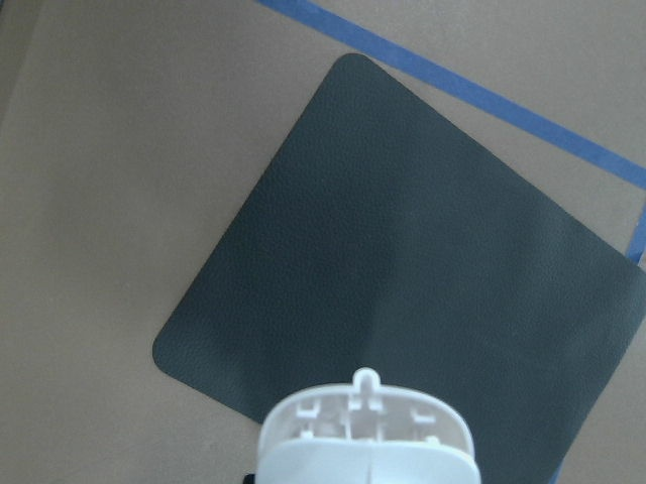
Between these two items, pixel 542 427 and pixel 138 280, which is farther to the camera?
pixel 542 427

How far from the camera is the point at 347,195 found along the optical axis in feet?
0.682

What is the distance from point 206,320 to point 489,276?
0.435ft

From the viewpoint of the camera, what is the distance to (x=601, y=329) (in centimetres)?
23.9

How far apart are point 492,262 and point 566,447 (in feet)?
0.353

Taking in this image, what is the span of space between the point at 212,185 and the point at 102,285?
61 millimetres

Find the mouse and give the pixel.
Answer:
[368,435]

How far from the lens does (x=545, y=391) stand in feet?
0.773

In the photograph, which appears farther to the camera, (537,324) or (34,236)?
(537,324)

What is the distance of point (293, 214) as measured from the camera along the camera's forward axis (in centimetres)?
20.4

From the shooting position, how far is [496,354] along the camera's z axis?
22.8cm

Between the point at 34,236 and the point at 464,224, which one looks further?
the point at 464,224

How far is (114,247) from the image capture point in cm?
19.2

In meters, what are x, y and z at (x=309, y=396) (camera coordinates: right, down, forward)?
(-0.004, 0.047, 0.145)

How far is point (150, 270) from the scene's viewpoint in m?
0.196

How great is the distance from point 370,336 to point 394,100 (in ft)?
0.351

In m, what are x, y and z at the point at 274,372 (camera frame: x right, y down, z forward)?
(-0.022, 0.057, 0.209)

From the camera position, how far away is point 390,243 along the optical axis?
0.213m
